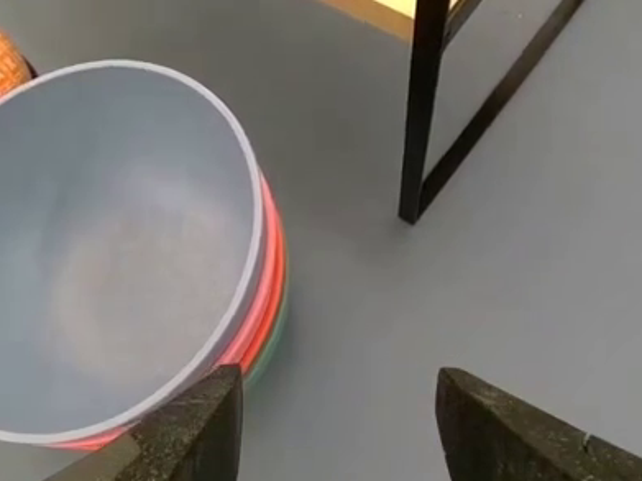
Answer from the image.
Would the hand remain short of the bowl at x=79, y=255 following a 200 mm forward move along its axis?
No

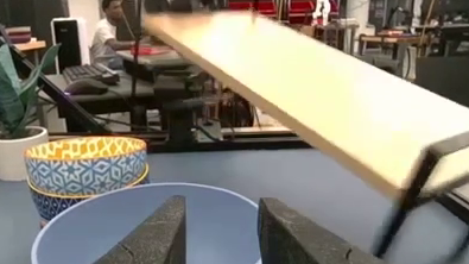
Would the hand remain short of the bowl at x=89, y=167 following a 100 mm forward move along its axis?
Yes

